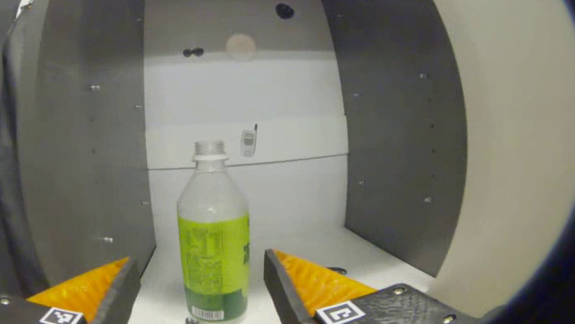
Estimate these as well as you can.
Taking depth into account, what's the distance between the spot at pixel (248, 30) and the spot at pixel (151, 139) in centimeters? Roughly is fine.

29 cm

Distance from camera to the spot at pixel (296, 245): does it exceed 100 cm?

no

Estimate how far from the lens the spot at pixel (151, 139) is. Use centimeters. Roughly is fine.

39 cm

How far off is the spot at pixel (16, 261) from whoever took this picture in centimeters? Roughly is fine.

49 cm

